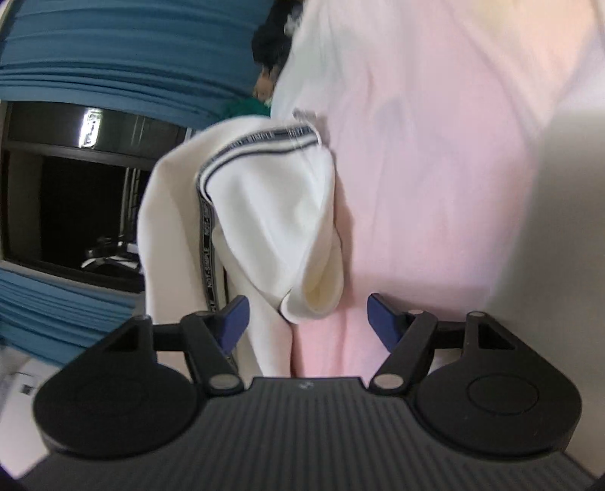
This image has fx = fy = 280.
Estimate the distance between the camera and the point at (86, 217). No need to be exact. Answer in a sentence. The point at (86, 217) is at a depth of 1.7 m.
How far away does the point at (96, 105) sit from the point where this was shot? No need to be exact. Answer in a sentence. The range from the camera to the point at (96, 105) is 1.1 m.
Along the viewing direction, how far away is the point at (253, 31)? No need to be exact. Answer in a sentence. As far as I can tell, the point at (253, 31) is 1.4 m from the camera.
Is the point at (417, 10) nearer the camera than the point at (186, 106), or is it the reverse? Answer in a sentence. In this photo, of the point at (417, 10) and the point at (186, 106), the one closer to the camera is the point at (417, 10).
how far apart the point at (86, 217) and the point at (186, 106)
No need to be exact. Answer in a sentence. A straight line from the point at (86, 217) to the point at (186, 106) would be 1.3 m long.
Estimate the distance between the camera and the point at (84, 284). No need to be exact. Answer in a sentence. As far as I can tell, the point at (84, 284) is 1.6 m from the camera.
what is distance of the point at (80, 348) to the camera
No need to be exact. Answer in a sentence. The point at (80, 348) lies at roughly 1.7 m from the camera.
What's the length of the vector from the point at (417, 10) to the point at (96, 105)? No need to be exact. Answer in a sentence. The distance from the point at (417, 10) to the point at (96, 105) is 1.8 m.
